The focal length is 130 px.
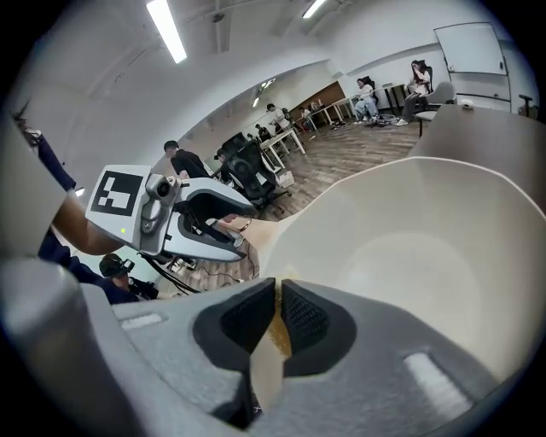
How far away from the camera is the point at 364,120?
2742 mm

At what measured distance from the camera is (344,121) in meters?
3.53

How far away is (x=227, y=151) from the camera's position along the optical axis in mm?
1366

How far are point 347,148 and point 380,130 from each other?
0.94 m

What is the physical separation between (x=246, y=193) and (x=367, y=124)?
3.46m

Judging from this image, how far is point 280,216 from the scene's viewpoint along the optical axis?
1.90 meters

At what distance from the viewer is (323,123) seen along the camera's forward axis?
4905mm

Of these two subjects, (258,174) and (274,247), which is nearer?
(274,247)

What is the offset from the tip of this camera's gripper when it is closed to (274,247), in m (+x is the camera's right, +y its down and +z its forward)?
(0.005, -0.012, 0.056)

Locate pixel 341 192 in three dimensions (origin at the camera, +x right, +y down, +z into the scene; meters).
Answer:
(0.099, -0.035, 0.182)

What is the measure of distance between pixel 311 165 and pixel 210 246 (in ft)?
9.13

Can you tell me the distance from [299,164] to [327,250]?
10.372ft

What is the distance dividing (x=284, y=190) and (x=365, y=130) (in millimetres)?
2458

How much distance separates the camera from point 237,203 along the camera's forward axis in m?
0.17

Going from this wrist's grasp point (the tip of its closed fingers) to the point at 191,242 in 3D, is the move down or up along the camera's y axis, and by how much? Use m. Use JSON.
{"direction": "up", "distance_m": 0.022}

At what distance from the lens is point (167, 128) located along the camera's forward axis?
7.002 feet

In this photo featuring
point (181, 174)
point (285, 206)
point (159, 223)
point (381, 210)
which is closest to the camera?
point (159, 223)

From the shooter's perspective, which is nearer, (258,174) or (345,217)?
(345,217)

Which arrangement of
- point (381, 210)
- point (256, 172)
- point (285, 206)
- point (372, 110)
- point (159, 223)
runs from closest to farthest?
point (159, 223)
point (381, 210)
point (256, 172)
point (285, 206)
point (372, 110)

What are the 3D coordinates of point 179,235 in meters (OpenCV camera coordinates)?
(-0.110, 0.024, 0.127)

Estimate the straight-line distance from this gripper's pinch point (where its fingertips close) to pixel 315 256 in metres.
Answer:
0.08

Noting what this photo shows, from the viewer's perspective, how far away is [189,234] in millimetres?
134

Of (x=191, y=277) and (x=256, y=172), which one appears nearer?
(x=256, y=172)

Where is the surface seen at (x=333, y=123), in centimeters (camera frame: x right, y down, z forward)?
(209.9, -331.8, 386.9)

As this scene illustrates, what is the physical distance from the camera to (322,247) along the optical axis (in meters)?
0.17

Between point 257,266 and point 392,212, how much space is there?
1479mm

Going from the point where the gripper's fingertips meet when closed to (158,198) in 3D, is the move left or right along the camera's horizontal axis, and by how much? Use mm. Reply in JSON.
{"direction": "left", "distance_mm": 135}
